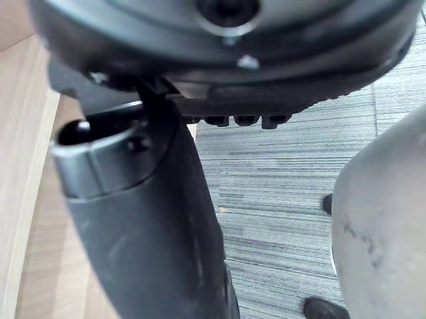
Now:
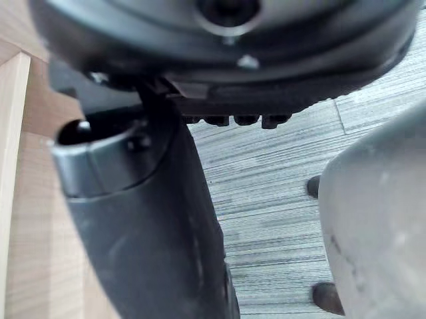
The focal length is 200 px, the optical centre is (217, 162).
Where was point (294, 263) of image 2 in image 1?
[293, 272]
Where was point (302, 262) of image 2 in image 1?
[301, 273]
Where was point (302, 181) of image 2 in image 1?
[318, 195]
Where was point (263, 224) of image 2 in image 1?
[270, 227]
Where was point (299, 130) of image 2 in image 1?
[330, 141]
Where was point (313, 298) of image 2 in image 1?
[304, 309]
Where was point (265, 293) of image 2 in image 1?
[258, 291]
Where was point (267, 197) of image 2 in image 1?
[279, 202]
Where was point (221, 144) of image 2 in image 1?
[244, 138]
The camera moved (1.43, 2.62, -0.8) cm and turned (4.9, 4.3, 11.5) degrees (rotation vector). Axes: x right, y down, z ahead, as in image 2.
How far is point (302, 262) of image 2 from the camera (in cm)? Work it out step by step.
Same point in image 1: (301, 273)
Lens distortion: small
Without the rotation = (301, 273) rotated by (-4.9, -4.3, -11.5) degrees = (310, 274)
Disparity in y = 274 - 262 = 12 px
Pixels from centre = 274 - 162 = 112 px
Depth = (focal length * move down - pixels from centre * move ahead) / disparity = (200 * 2.62 - 112 * (-0.8)) / 12 = (524 - (-89.6)) / 12 = 613.6 / 12 = 51.1 cm
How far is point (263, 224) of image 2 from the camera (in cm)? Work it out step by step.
Same point in image 1: (270, 227)
Lens distortion: small
Without the rotation = (270, 227) rotated by (-4.9, -4.3, -11.5) degrees = (269, 234)
Disparity in y = 234 - 224 = 10 px
Pixels from centre = 234 - 162 = 72 px
Depth = (focal length * move down - pixels from centre * move ahead) / disparity = (200 * 2.62 - 72 * (-0.8)) / 10 = (524 - (-57.6)) / 10 = 581.6 / 10 = 58.2 cm
